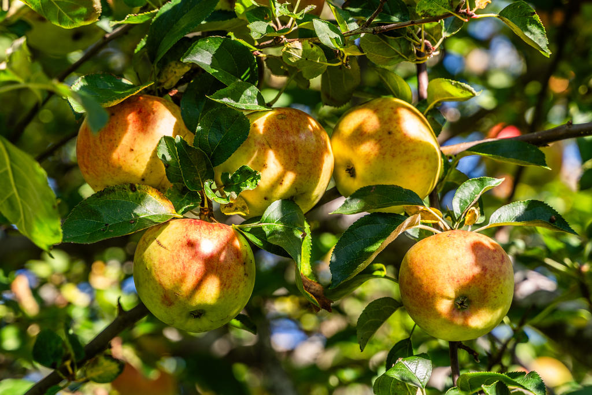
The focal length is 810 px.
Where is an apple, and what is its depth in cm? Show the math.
Position in the image: (193, 273)
Edges: (134, 259), (252, 285)
Apparent size = √((252 - 134)² + (285 - 259)²) = 121 px
Actual size ≈ 7.6 cm
Depth = focal length × actual size / apparent size = 810 × 7.6 / 121 = 50.9 cm
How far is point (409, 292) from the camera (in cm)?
53.2
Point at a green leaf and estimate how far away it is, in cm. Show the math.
Position in the image: (117, 213)
Edges: (62, 226), (167, 200)
Apparent size = √((167 - 62)² + (226 - 200)²) = 108 px
Actual size ≈ 6.7 cm
Depth = focal length × actual size / apparent size = 810 × 6.7 / 108 = 50.2 cm
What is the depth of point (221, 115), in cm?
51.4
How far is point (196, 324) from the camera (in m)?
0.526
